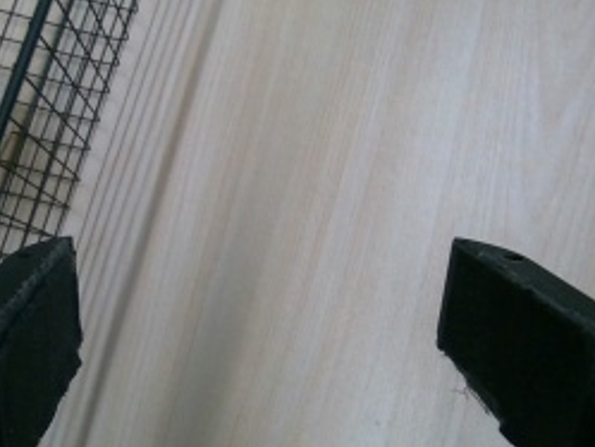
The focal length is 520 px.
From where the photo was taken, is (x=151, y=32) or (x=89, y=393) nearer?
(x=89, y=393)

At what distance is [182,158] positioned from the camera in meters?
0.21

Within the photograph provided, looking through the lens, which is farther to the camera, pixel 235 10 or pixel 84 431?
pixel 235 10

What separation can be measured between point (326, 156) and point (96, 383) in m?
0.13

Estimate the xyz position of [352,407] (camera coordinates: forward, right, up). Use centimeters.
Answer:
(20.6, 2.1, -7.2)

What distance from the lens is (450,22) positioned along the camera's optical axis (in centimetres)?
23.8

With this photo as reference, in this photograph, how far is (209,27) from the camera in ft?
0.74

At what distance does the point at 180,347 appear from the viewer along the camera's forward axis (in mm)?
202

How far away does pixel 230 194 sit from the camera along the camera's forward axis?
0.21 metres

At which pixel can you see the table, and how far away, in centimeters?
[376, 130], 22.6 centimeters

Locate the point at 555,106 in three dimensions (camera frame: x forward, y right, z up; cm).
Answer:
(23.7, 10.6, 4.9)

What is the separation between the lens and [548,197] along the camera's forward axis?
0.754 feet

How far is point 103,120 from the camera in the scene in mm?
213

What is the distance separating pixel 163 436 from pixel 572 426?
161 millimetres

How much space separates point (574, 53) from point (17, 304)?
24.7cm

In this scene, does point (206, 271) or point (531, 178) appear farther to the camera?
point (531, 178)

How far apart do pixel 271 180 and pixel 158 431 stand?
110 mm

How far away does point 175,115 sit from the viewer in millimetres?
217
